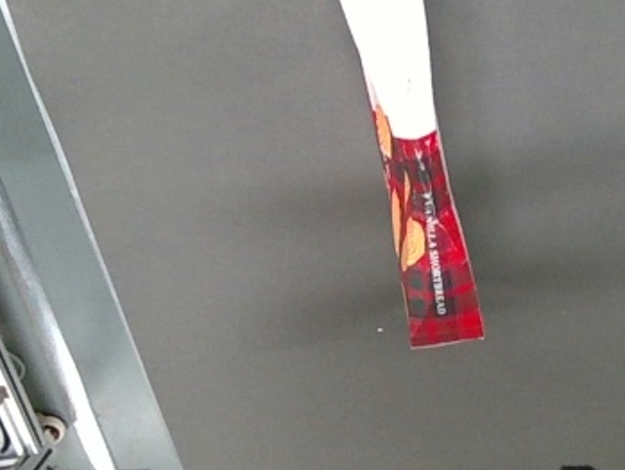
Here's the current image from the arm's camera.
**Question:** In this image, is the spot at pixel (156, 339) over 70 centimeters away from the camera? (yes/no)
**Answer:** No.

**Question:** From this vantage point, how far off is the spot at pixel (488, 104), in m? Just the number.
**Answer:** 0.429

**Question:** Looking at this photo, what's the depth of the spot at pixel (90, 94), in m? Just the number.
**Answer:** 0.462

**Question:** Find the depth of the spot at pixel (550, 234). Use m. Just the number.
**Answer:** 0.452

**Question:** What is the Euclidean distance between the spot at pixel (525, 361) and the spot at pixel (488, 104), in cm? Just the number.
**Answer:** 18.9

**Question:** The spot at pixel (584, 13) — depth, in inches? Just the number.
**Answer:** 15.8

